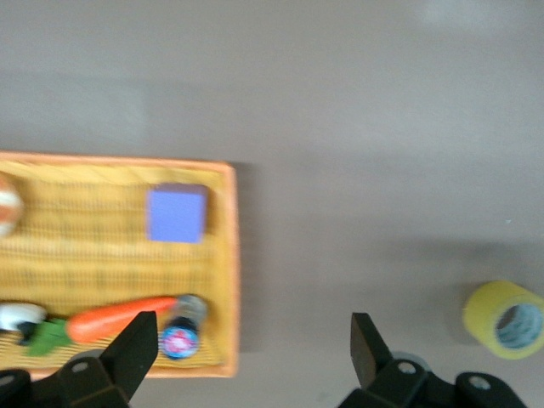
In camera coordinates, the basket near (78, 252) has a depth of 447 millimeters.
Relative to the jaws, the side-to-side position of the basket near (78, 252) is 259 millimeters left.
